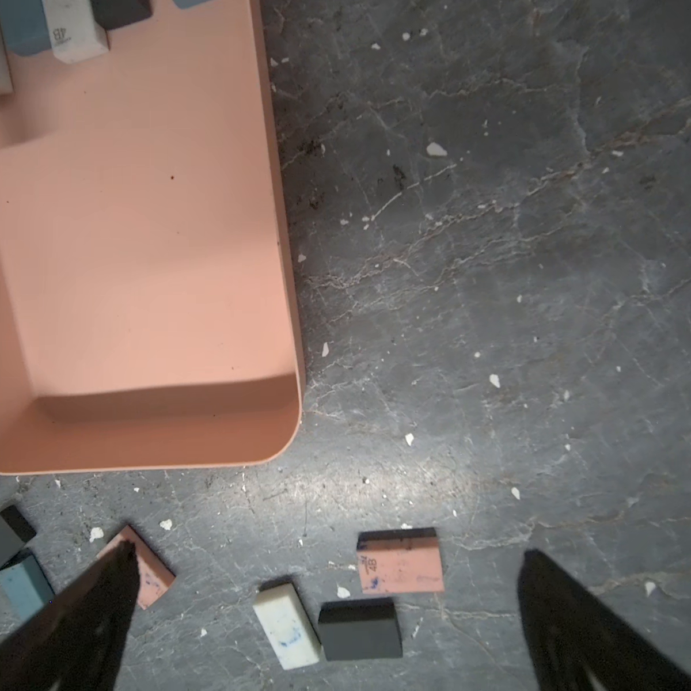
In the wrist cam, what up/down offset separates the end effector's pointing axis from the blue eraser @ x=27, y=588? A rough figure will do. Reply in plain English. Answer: In the tool frame, the up-or-down offset from the tool line to the blue eraser @ x=27, y=588 is 6 inches down.
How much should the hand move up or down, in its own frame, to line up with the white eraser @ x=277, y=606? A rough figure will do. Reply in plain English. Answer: To bring the jaws onto the white eraser @ x=277, y=606 vertically in the wrist view, the gripper should travel 5 inches down.
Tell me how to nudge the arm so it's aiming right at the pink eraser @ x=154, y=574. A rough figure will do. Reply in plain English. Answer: Getting the TCP in line with the pink eraser @ x=154, y=574 takes 4 inches to the left and 5 inches down.
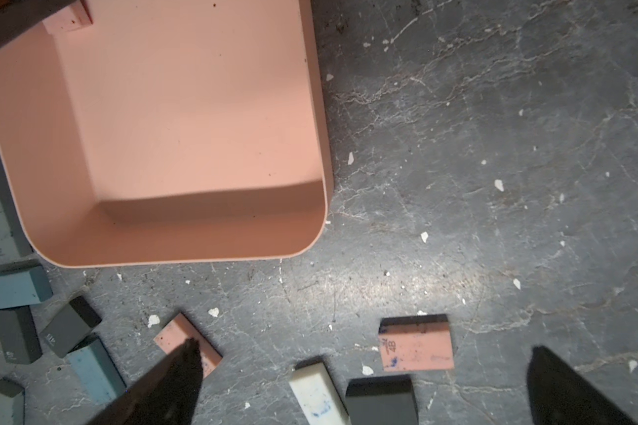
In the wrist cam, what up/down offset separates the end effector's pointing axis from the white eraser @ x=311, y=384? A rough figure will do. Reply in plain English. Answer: In the tool frame, the up-or-down offset from the tool line to the white eraser @ x=311, y=384 is 5 inches down.
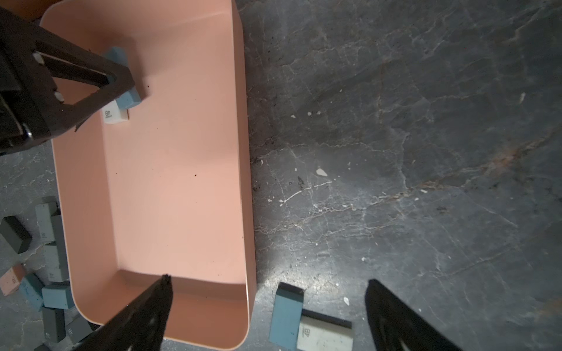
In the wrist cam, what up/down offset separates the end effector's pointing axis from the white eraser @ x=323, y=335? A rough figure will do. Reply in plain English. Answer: In the tool frame, the up-or-down offset from the tool line to the white eraser @ x=323, y=335 is 4 inches down.
